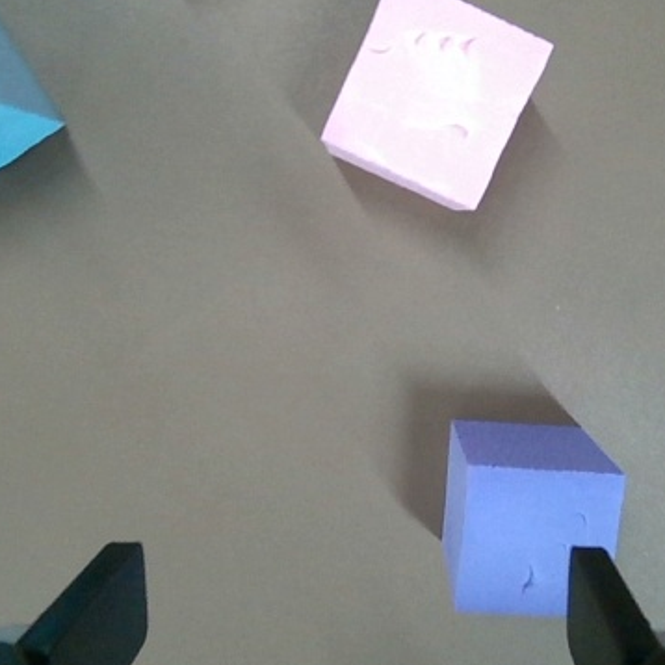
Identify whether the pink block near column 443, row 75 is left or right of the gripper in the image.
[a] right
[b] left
a
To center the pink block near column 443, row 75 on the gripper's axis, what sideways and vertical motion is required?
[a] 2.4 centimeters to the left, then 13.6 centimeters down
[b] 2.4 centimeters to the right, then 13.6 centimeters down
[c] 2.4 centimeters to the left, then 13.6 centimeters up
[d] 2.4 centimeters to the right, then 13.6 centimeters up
d
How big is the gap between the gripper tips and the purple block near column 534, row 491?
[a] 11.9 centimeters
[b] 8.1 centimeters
a
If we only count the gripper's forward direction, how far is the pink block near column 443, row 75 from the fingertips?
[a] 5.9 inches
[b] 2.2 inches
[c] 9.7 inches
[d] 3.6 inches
d
